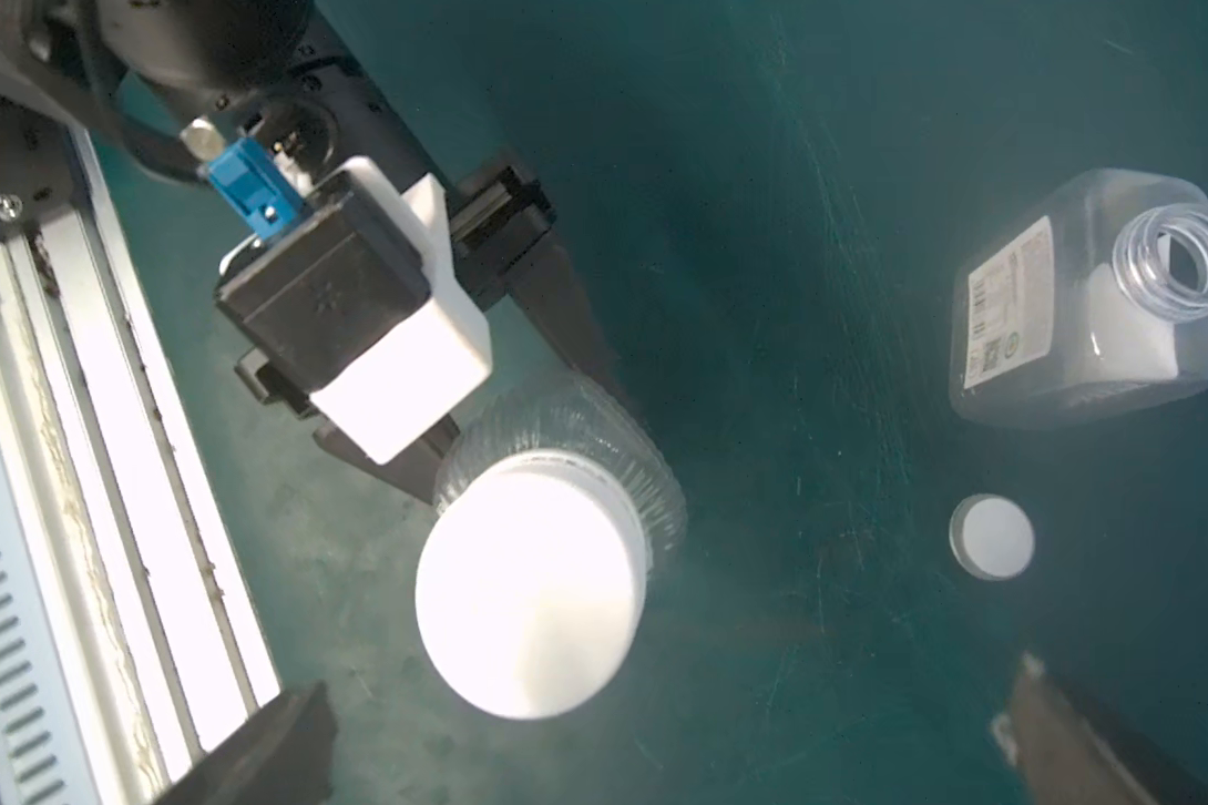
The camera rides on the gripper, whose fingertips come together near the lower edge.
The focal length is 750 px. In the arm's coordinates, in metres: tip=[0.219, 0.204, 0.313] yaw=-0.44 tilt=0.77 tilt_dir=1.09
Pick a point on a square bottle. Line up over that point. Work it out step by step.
Square bottle: at (1083, 309)
Going straight down, the gripper lands at: (652, 607)
Error right in the image ≈ 0.164 m
Error up in the image ≈ 0.110 m
Image right, in the arm's axes = (cos(yaw), sin(yaw)) = (cos(-0.44), sin(-0.44)) = (0.905, -0.426)
Image up, in the arm's axes = (-sin(yaw), cos(yaw)) = (0.426, 0.905)
Move = error right × image right + error up × image up = 0.164 × (0.905, -0.426) + 0.110 × (0.426, 0.905) = (0.195, 0.030) m
New position = tip + move = (0.219, 0.204) + (0.195, 0.030) = (0.414, 0.234) m
Length of the move = √(0.195² + 0.030²) = 0.197 m
Lined up already (within 0.02 m)? 0.197 ≥ 0.02, so no
